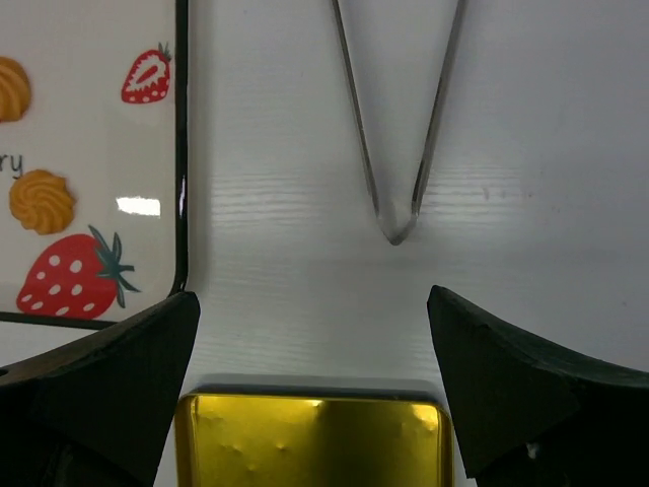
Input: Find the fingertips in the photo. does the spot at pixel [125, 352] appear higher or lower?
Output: Lower.
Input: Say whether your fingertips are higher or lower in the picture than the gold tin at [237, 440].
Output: Higher.
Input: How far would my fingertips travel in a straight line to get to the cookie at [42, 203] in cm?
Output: 21.8 centimeters.
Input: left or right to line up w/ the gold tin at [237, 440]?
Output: Left.
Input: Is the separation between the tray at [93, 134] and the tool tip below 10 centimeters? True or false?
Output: False.
